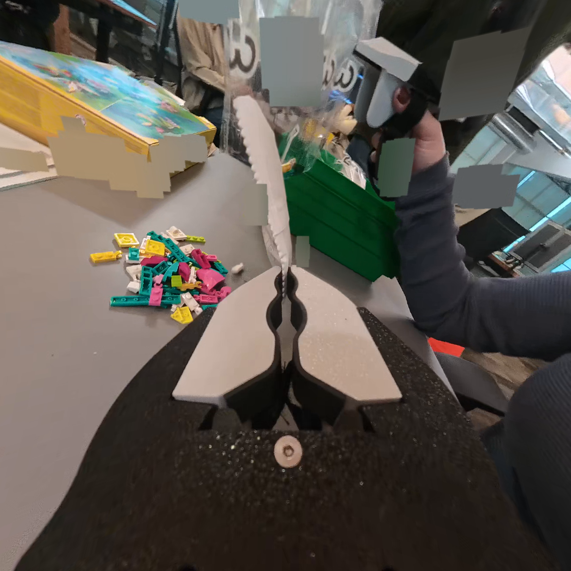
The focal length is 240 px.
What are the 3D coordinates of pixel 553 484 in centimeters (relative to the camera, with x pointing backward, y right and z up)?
(-21.7, 24.3, -18.0)

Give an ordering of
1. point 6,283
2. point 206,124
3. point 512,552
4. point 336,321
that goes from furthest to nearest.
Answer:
point 206,124 > point 6,283 > point 336,321 > point 512,552

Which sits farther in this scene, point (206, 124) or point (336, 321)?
point (206, 124)

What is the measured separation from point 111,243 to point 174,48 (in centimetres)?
561.3

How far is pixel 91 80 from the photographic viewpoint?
309 mm

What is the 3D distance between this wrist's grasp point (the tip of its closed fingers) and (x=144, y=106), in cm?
37.5

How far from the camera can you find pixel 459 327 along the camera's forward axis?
35.7 cm

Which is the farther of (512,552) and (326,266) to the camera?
(326,266)

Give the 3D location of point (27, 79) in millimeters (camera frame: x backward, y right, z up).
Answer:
(-235, -254, 202)

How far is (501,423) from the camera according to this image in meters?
0.291

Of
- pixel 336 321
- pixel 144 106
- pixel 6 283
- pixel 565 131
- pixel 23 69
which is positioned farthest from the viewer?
pixel 565 131

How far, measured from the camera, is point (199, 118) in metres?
0.443

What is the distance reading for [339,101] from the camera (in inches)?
8.90

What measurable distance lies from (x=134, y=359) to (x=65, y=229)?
0.139 m

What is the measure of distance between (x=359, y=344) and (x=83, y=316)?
0.601 feet

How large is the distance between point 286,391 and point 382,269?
32.2 centimetres

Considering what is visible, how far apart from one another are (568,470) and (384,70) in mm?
393

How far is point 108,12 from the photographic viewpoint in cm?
173.9

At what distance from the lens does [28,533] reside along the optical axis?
0.315 ft

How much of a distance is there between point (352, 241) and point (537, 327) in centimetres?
26.4

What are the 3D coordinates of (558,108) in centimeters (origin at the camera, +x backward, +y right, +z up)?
(-386.2, 440.9, 284.6)

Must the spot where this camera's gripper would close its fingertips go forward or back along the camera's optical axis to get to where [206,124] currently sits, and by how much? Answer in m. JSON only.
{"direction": "forward", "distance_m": 0.302}

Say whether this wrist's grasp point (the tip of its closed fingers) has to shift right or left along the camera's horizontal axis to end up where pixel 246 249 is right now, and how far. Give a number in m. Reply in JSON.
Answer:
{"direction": "left", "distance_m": 0.053}

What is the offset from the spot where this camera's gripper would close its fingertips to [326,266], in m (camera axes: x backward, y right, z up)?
(-0.273, 0.071, 0.023)

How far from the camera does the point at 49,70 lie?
0.267 m

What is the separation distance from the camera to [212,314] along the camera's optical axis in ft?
0.300

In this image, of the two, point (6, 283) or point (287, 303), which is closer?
point (6, 283)
